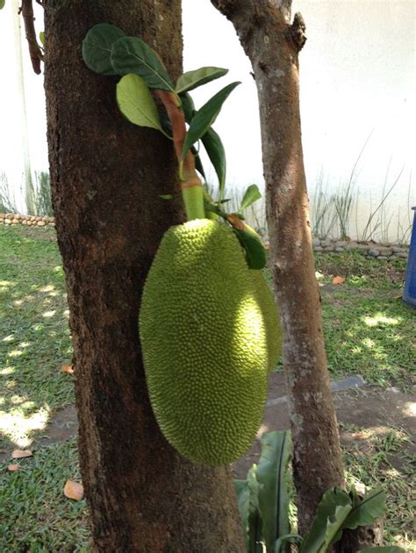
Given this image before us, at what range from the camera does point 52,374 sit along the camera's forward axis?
265cm

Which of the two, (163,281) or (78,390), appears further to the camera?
(78,390)

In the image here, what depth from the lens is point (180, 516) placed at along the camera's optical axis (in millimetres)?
656

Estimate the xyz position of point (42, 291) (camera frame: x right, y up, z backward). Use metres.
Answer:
(-1.10, -0.10, -3.75)

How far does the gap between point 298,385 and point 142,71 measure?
2.50 feet

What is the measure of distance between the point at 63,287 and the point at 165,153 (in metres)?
3.40

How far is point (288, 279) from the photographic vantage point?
1.10 metres

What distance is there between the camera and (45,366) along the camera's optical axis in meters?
2.73

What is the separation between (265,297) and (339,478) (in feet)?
2.11

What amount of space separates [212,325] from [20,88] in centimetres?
537

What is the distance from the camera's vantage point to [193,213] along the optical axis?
0.61 m

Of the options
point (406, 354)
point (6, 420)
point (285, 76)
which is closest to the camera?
point (285, 76)

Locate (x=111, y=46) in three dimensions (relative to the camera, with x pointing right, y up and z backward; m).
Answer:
(-0.09, 0.22, -0.54)

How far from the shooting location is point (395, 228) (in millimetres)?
4340

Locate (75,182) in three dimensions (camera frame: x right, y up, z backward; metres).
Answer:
(-0.14, 0.10, -0.60)

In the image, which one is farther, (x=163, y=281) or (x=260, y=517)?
(x=260, y=517)

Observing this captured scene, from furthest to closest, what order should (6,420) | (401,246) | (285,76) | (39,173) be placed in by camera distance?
(39,173), (401,246), (6,420), (285,76)

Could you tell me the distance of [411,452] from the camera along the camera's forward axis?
6.68 ft

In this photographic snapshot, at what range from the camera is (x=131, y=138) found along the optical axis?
1.95 ft

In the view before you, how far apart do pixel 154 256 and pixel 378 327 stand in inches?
106

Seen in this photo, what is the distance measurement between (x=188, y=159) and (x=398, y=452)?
5.83 feet

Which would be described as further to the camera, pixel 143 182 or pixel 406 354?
pixel 406 354

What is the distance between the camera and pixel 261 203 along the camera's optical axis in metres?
4.53
